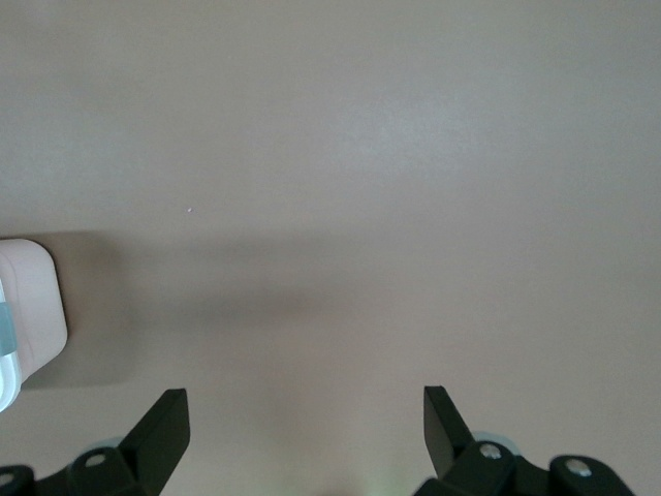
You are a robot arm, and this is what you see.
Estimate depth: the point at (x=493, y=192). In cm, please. 58.2 centimeters
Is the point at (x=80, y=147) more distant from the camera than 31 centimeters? Yes
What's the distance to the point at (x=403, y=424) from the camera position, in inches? 25.9 inches
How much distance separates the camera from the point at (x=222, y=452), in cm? 68.0 centimeters
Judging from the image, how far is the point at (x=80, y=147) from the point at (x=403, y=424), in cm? 66.5 centimeters
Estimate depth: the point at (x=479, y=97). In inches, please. 22.0 inches
